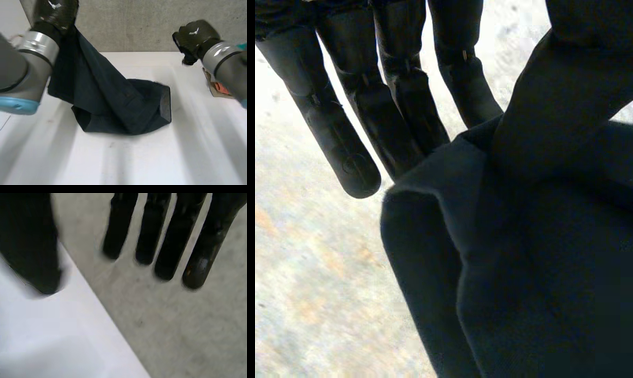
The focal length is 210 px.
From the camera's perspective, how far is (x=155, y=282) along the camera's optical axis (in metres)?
0.640

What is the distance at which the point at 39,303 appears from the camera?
0.467 meters

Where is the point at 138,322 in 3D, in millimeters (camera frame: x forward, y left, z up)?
(660, -49, -117)

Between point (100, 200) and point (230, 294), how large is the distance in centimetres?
50.6

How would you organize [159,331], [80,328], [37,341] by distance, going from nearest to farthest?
1. [37,341]
2. [80,328]
3. [159,331]

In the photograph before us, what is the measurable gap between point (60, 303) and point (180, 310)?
338mm

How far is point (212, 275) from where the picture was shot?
1.888ft

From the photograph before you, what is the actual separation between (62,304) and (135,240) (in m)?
0.301

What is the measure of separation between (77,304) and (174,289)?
11.29 inches

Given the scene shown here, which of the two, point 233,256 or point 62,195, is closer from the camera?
point 233,256

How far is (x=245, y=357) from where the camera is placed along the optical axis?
541 millimetres

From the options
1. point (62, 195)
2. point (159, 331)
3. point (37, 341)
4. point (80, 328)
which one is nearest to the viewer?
point (37, 341)

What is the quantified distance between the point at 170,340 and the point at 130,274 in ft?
0.781

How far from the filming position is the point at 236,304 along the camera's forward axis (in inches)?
21.67

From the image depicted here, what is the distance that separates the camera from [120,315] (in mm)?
685

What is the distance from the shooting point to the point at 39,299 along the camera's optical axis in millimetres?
478

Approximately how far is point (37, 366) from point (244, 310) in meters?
0.512

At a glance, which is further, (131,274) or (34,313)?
(131,274)

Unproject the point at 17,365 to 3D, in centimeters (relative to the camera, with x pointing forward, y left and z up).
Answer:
(33.1, 17.1, -12.9)

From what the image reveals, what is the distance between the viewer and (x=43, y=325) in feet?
1.418

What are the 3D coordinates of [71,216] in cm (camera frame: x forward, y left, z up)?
(76.1, 18.9, 25.0)

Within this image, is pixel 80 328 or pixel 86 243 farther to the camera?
pixel 86 243

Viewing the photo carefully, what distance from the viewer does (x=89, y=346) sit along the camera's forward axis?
1.653 feet
